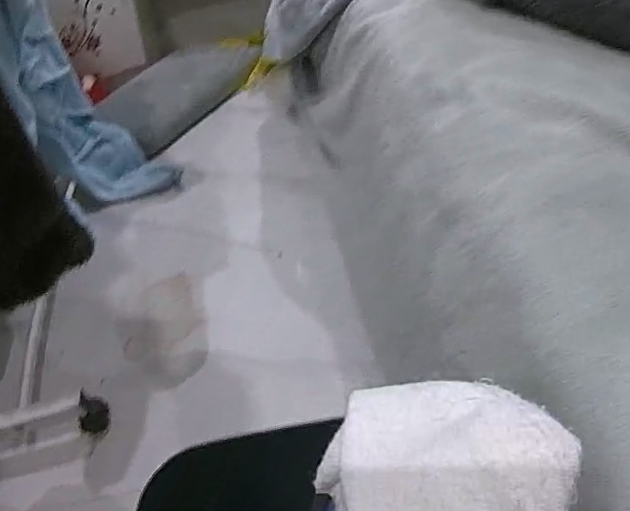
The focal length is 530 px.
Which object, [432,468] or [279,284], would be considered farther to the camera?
[279,284]

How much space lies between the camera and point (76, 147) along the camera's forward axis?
105.2cm

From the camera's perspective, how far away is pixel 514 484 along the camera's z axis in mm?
90

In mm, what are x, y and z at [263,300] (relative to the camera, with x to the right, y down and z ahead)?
(-77, 65, 783)

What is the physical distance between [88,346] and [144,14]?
42.00 inches

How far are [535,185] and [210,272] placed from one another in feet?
2.191

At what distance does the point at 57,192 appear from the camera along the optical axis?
424mm

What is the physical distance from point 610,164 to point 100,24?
1.458 m

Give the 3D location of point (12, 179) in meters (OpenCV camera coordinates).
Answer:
(-0.253, -0.076, 0.382)

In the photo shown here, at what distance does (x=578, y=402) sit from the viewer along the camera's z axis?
17.6 centimetres

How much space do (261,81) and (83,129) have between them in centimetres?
49.2

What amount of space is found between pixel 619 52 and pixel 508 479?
36.6 centimetres

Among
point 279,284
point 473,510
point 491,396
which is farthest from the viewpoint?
point 279,284

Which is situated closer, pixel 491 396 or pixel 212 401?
pixel 491 396

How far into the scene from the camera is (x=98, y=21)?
1.295m

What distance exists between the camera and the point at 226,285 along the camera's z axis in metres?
0.818

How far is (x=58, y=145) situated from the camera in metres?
1.002

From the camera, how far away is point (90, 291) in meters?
0.864

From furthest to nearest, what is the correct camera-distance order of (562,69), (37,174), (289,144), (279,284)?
1. (289,144)
2. (279,284)
3. (37,174)
4. (562,69)

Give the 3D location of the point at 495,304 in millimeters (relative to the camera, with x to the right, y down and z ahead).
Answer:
(86, 22, 239)

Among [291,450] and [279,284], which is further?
[279,284]

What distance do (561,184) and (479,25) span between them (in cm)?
22.1

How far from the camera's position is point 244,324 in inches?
29.70
